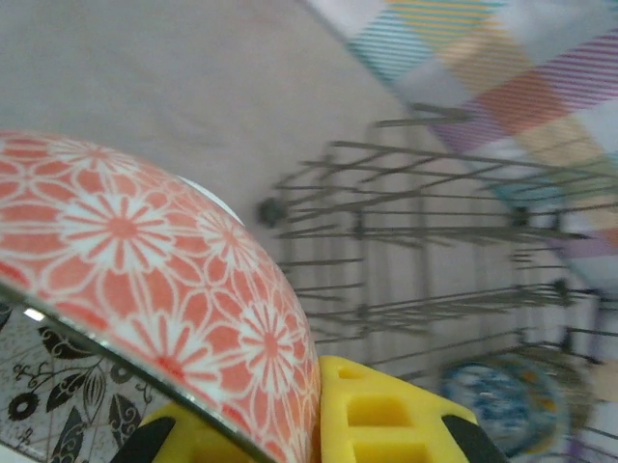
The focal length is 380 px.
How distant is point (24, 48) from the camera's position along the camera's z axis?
0.348m

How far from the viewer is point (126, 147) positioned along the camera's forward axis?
1.245 ft

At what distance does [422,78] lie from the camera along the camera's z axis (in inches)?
21.39

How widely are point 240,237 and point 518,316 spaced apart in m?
0.677

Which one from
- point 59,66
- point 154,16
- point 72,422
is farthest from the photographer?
point 154,16

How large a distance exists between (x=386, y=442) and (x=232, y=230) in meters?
0.045

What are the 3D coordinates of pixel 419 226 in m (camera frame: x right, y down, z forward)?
(0.172, -0.010, 0.562)

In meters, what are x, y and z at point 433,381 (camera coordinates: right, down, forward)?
(0.177, 0.204, 0.516)

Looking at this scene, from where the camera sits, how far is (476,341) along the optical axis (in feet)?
1.884

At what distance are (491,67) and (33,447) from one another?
564mm

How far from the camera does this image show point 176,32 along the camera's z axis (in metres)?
0.419

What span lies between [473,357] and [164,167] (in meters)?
0.501

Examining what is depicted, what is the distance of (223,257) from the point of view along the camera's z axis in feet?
0.213

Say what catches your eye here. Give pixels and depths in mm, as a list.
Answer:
- floral bowl [145, 280]: 51 mm

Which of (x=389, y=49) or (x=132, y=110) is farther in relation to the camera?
(x=389, y=49)

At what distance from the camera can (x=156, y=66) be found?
0.404 metres

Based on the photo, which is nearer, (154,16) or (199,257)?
(199,257)

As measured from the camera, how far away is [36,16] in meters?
0.356
